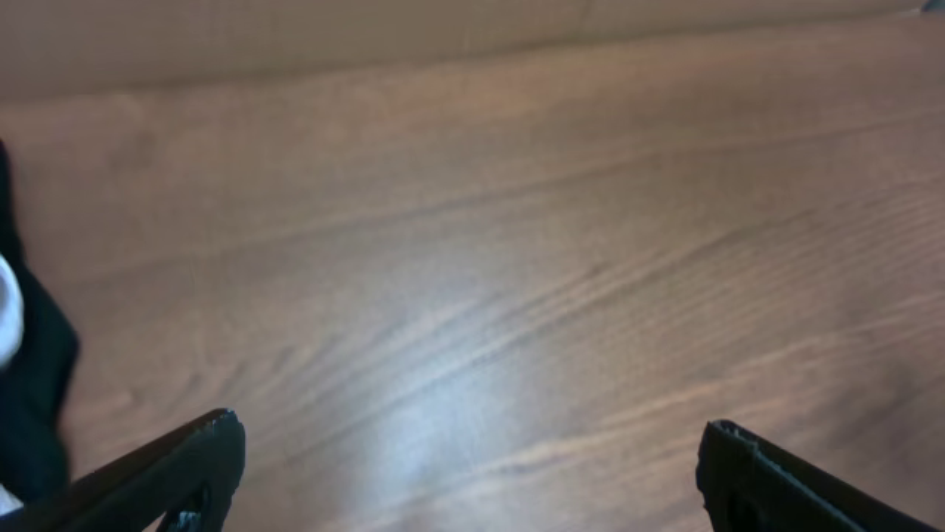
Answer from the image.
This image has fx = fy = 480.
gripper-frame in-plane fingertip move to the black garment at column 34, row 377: 27 centimetres to the left, then 11 centimetres down
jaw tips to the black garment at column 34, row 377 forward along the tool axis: 16 centimetres
